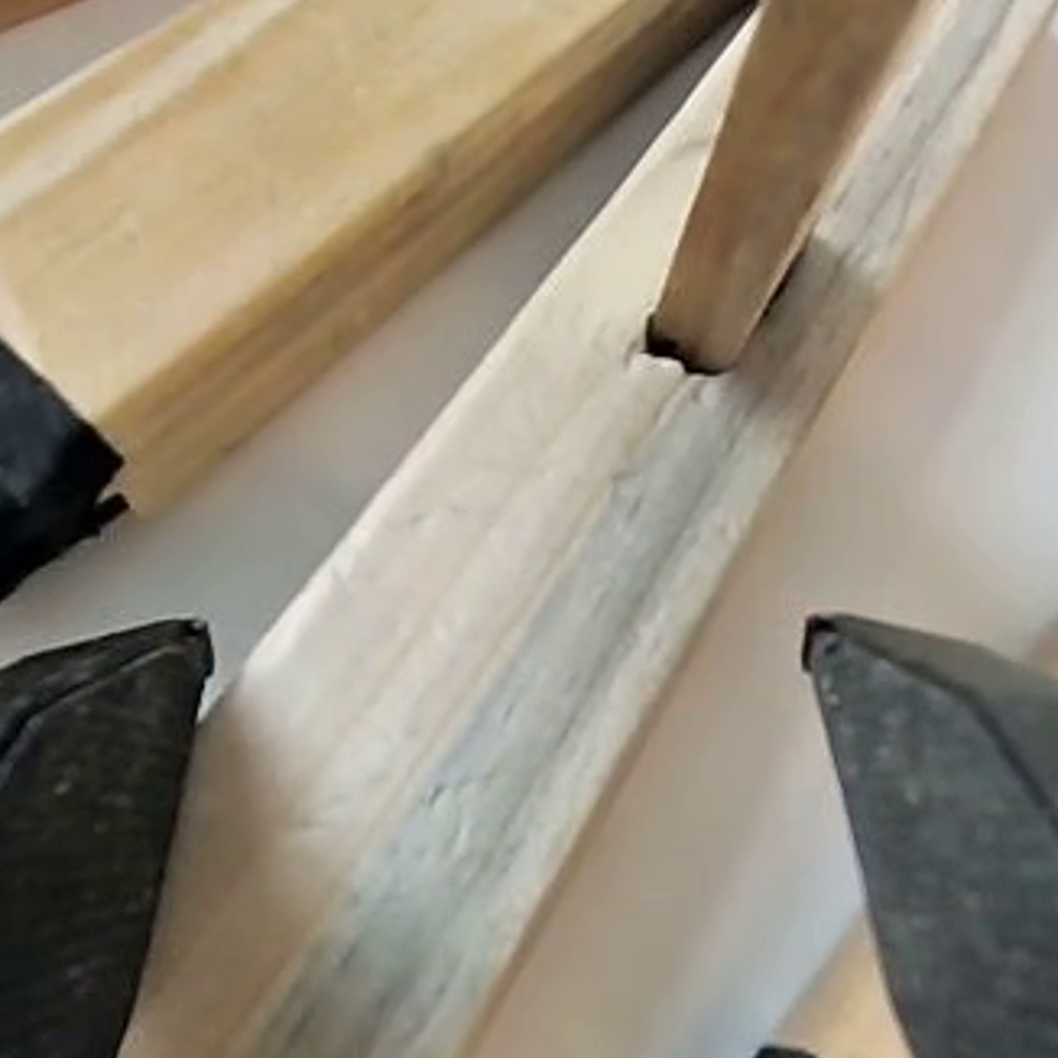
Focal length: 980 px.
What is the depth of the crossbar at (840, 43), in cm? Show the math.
Actual span ≈ 1.1 cm
Endpoints: (760, 5), (898, 71)
Span in pixels = √((898 - 760)² + (71 - 5)²) = 153 px
Distance = focal length × actual span / span in pixels = 980 × 1.1 / 153 = 7.0 cm
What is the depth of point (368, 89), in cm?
11.4
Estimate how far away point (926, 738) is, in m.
0.077
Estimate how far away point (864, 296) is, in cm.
12.1
